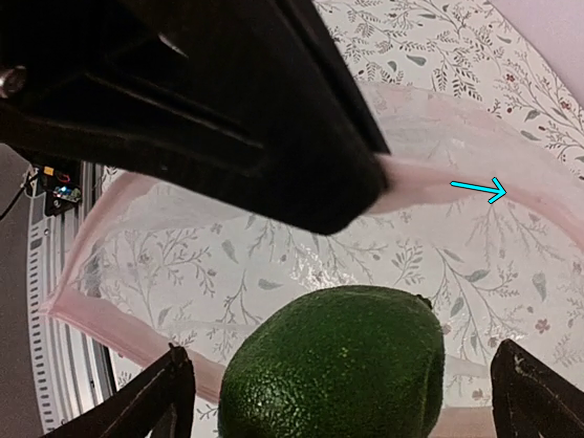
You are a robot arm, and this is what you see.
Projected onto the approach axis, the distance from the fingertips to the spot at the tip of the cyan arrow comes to 29cm.
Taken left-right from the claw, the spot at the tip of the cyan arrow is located 20cm to the right.
